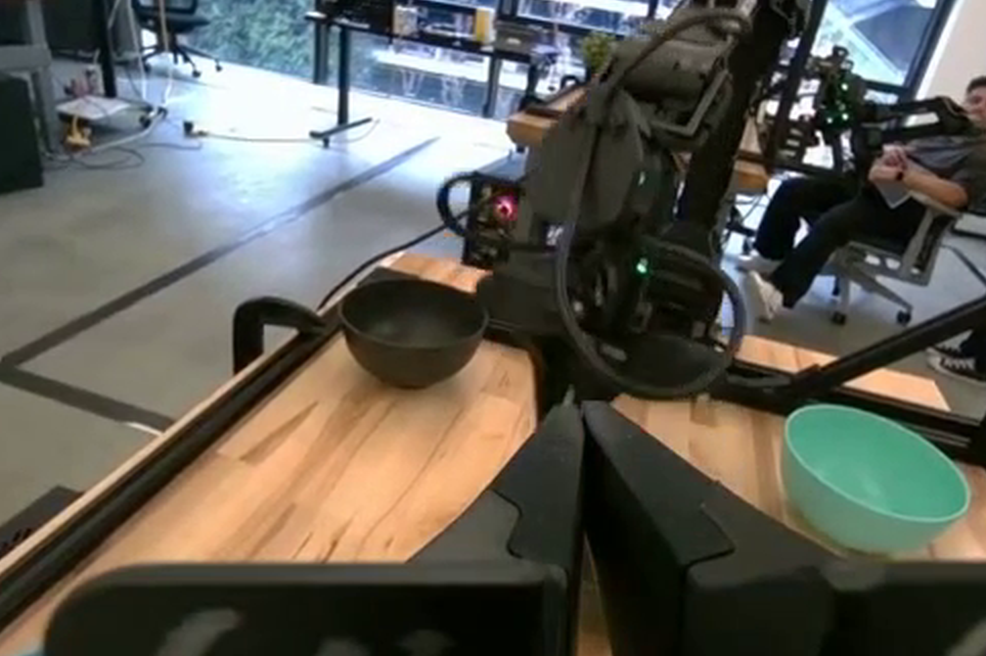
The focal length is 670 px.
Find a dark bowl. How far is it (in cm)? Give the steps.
Location: (412, 319)
Endpoints: (340, 309), (473, 353)
Apparent span = √((473 - 340)² + (353 - 309)²) = 140 px
Real span ≈ 14.6 cm
Distance from the camera = focal length · real span / apparent span = 670 · 14.6 / 140 = 69.9 cm
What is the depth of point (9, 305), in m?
2.25
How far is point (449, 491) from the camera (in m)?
0.56
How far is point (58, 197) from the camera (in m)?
3.11
